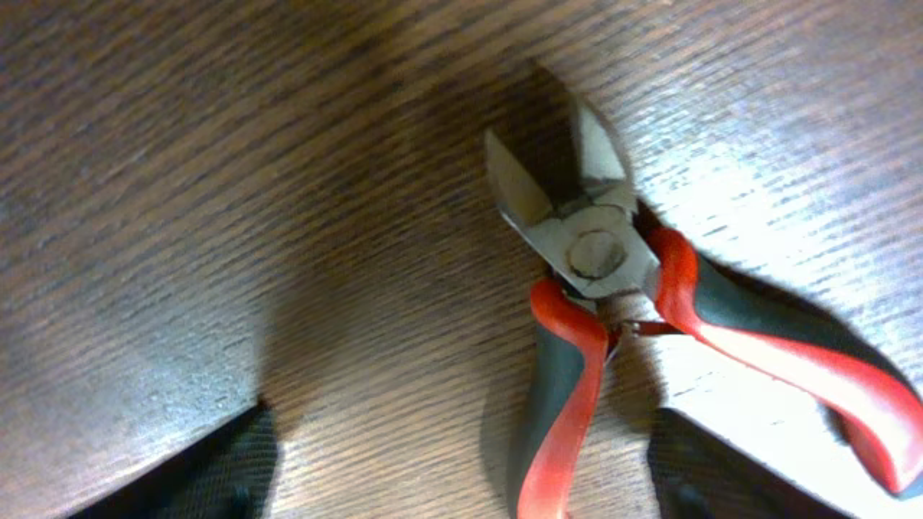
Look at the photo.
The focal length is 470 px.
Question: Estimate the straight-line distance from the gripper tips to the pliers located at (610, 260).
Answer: Approx. 5.0 centimeters.

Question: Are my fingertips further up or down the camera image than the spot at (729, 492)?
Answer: Up.

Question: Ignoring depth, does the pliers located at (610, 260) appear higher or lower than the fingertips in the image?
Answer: Higher.

